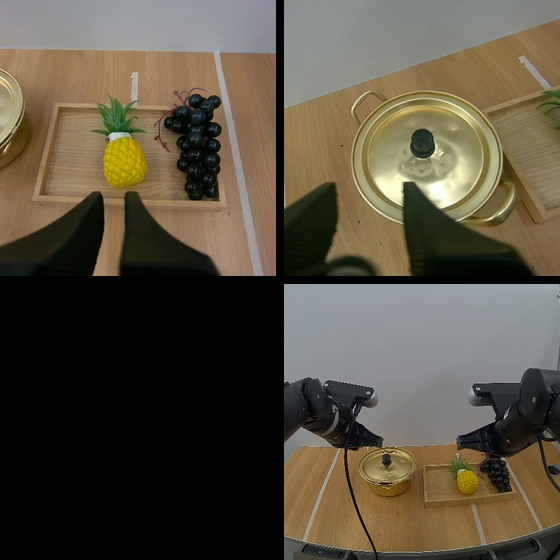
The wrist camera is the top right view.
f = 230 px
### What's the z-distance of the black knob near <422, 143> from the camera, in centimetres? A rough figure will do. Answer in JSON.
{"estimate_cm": 24}

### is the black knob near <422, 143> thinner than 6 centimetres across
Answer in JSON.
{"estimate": true}

